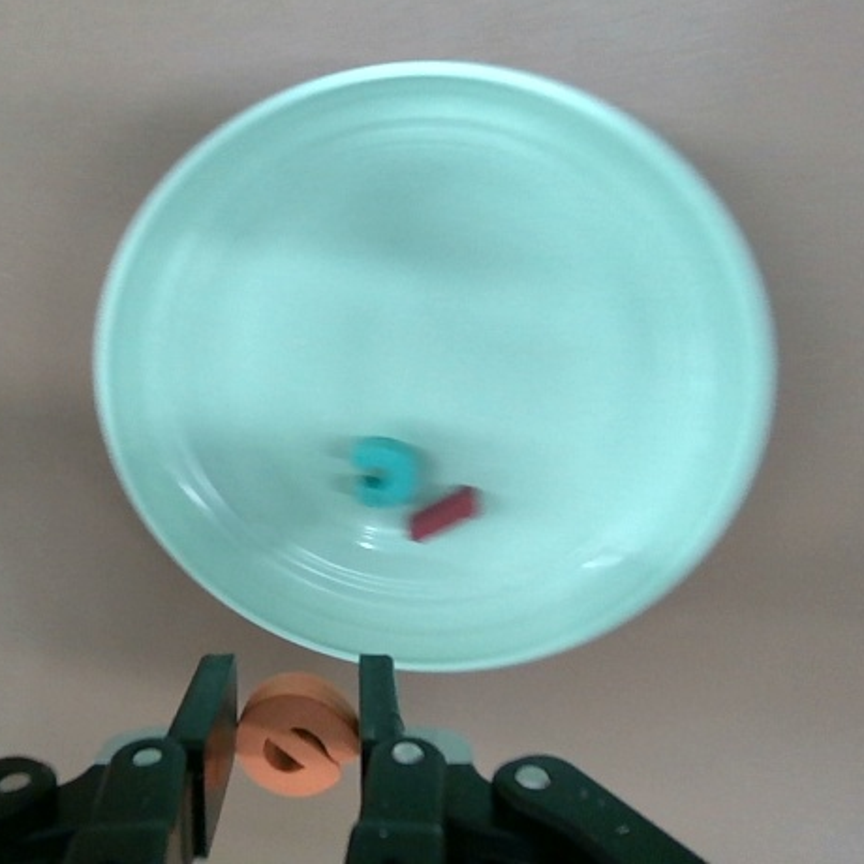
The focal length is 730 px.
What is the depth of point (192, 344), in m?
0.234
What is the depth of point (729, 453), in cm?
21.4
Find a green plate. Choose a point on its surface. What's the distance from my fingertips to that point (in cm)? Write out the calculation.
Where the fingertips would meet: at (294, 697), depth ~ 16.4 cm
Green plate: at (457, 262), depth ~ 21.8 cm
Ahead = object depth - fingertip depth = 21.8 - 16.4 = 5.4 cm
Right of the fingertips ~ 4.5 cm
Down from the fingertips ~ -11.0 cm
Straight-line distance = sqrt(ahead**2 + right**2 + down**2) = sqrt(5.4**2 + 4.5**2 + (-11.0)**2) = 13.1 cm
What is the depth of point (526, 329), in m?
0.225
